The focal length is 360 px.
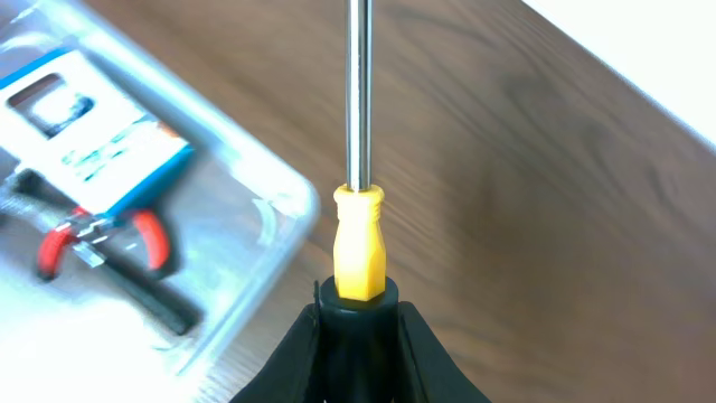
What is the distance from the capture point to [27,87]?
0.261m

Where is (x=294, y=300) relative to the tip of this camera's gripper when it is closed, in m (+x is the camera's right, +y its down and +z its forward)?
(-0.049, 0.048, 0.203)

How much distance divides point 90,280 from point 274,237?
14.4cm

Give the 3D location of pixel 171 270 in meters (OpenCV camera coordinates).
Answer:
(-0.146, 0.056, 0.288)

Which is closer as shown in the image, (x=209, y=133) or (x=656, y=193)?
(x=209, y=133)

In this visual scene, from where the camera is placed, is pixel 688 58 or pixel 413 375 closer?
pixel 413 375

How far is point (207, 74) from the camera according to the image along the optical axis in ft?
1.043

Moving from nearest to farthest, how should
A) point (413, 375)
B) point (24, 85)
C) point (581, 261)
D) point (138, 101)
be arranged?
point (413, 375), point (24, 85), point (138, 101), point (581, 261)

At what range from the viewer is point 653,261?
1.146ft

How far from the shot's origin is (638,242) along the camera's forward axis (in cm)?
35.0

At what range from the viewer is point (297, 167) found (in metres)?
0.316

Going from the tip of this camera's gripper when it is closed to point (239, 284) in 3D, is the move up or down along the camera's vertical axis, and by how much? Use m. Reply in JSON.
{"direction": "down", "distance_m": 0.034}

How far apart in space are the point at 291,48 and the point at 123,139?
16.1cm

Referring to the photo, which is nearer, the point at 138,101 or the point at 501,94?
the point at 138,101

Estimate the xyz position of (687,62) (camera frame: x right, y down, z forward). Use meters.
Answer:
(0.299, -0.124, 0.323)

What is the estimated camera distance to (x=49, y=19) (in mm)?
306

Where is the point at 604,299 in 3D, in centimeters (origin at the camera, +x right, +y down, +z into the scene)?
(23.4, 9.3, 33.6)

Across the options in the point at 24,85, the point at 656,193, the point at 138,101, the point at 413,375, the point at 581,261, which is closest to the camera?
the point at 413,375

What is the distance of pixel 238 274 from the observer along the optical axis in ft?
0.966

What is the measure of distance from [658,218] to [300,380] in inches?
16.95

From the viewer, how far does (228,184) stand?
1.001 ft

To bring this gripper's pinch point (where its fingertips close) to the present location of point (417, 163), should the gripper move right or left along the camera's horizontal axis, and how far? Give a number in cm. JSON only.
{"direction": "right", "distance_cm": 5.8}

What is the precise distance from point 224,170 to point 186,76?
91 mm

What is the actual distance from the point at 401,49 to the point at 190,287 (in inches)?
11.12

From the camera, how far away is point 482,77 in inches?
13.97

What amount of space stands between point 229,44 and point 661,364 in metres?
0.493

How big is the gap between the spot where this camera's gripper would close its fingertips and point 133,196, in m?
0.228
